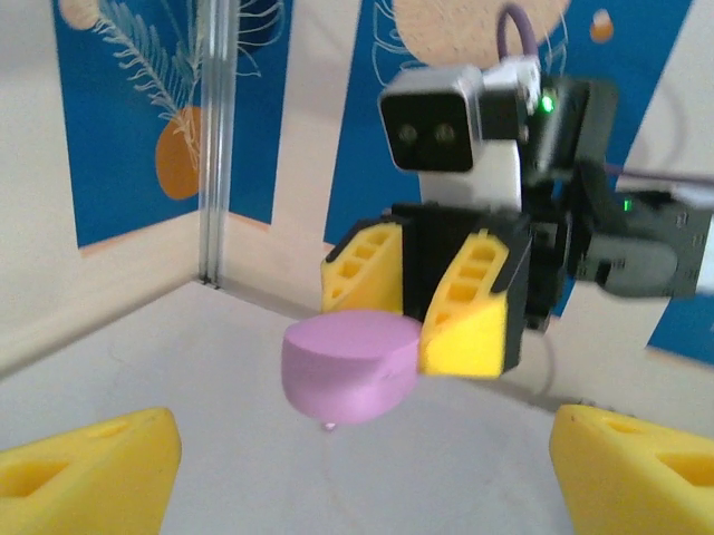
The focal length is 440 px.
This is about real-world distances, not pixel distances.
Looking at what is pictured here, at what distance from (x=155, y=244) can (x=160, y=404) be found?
1.034 ft

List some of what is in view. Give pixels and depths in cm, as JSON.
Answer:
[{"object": "pink case", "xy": [346, 369], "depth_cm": 12.9}]

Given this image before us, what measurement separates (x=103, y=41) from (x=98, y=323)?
1.359 feet

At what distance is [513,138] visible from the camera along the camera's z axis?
188 mm

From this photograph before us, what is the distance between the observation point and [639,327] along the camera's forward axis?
642mm

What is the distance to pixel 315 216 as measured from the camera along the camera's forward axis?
2.604 ft

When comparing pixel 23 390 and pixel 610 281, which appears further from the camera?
pixel 23 390

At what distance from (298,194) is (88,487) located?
0.75m

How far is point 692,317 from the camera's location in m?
0.61

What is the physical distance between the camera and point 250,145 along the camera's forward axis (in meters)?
0.80

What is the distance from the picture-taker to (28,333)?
1.927 ft

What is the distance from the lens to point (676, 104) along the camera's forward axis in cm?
54.7

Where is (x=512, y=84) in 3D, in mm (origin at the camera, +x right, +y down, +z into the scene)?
(64, -75, 179)

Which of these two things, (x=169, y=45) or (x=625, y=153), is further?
(x=169, y=45)

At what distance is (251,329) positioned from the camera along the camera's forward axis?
736 millimetres

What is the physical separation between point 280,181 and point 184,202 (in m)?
0.18

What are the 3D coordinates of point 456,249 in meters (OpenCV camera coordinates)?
(0.048, -0.008, 0.214)

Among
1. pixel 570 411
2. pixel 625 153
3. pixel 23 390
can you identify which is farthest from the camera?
pixel 625 153
